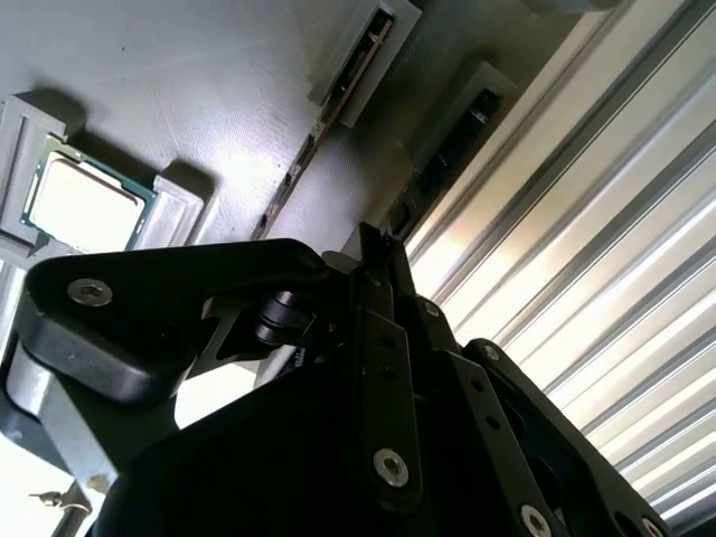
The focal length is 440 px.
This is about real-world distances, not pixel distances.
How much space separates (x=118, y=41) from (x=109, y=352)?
0.112m

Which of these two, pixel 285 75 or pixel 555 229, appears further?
pixel 555 229

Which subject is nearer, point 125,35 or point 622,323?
point 125,35

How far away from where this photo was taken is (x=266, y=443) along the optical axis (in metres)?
0.068

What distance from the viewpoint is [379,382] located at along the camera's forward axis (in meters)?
0.078

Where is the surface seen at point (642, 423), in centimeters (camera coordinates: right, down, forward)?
(15.2, 8.3, 23.2)

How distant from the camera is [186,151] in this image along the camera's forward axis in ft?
0.494

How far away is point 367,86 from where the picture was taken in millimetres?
136

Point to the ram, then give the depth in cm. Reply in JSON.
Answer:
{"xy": [349, 76], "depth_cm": 13.5}

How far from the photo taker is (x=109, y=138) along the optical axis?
14.8 centimetres

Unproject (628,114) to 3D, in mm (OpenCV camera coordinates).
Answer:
(95, -54, 154)

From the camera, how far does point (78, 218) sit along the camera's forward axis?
0.494 feet

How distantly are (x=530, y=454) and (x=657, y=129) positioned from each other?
13.0 centimetres

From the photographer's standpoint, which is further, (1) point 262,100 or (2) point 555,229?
(2) point 555,229

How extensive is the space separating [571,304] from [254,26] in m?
0.166

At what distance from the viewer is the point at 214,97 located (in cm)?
14.2

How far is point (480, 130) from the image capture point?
0.415 feet

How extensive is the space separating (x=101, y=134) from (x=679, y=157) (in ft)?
0.675
